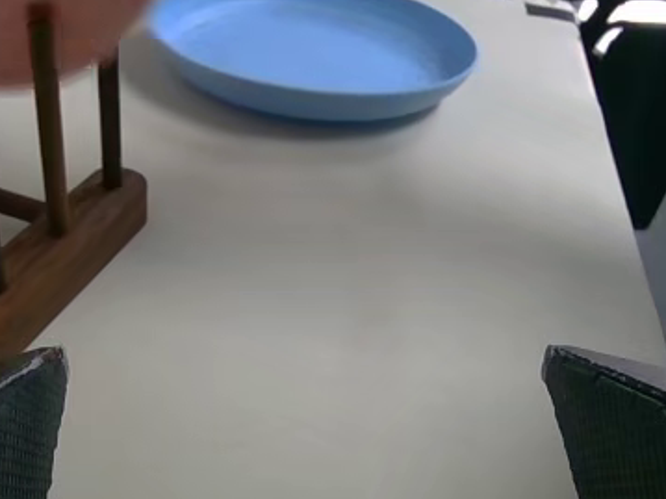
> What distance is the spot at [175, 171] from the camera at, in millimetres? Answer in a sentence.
The spot at [175, 171] appears at a camera distance of 333 millimetres.
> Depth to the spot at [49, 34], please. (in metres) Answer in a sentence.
The distance from the camera to the spot at [49, 34] is 0.217 metres.
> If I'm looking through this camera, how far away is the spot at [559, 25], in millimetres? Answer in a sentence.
Looking through the camera, the spot at [559, 25] is about 613 millimetres away.
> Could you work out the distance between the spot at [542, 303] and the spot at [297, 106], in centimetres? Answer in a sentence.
The vector from the spot at [542, 303] to the spot at [297, 106] has a length of 15.7 centimetres.
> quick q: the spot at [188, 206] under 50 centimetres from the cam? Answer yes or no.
yes
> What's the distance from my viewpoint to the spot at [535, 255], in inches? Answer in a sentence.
The camera is separated from the spot at [535, 255] by 12.8 inches.
